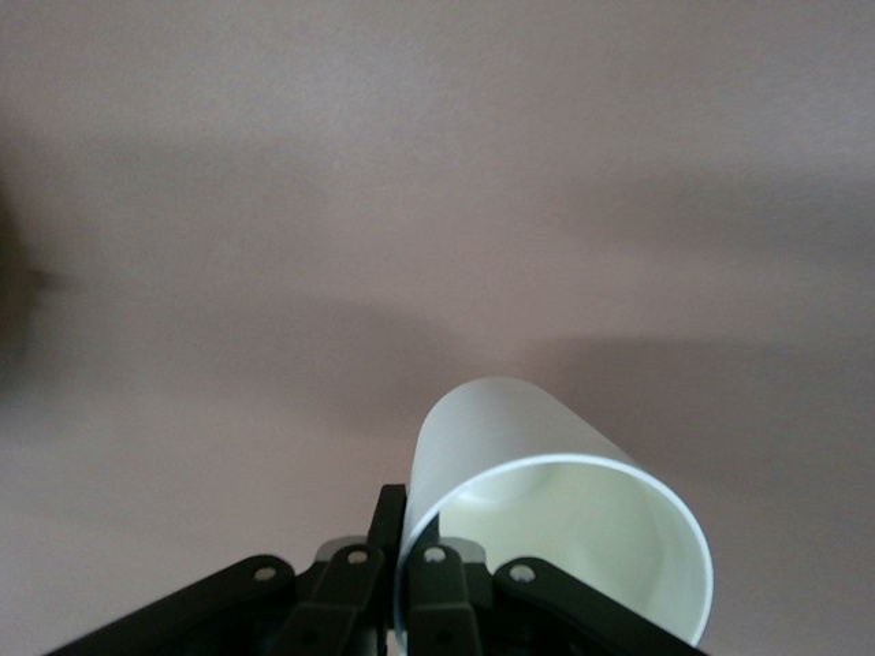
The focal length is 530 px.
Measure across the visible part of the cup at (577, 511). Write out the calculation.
Actual size ≈ 7.0 cm
Edge pixels: (404, 516), (687, 508)
Size in the image = sqrt((687 - 404)^2 + (516 - 508)^2) = 283 px
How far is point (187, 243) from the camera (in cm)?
29.2
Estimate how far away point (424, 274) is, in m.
0.27
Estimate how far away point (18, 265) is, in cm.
32.0
